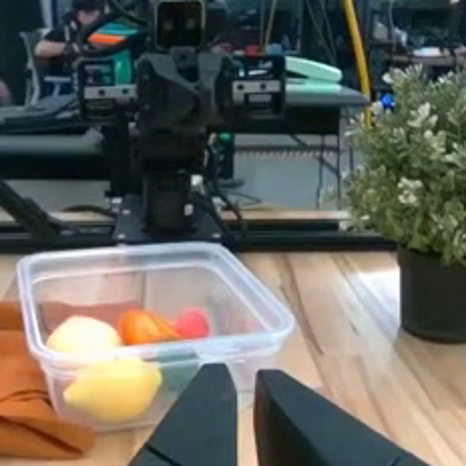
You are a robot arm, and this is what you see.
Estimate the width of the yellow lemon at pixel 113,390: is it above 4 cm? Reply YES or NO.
YES
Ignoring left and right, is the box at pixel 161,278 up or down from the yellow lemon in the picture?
up
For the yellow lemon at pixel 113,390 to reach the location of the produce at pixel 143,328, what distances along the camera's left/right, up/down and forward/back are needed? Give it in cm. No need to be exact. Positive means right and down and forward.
(+2, -3, +7)
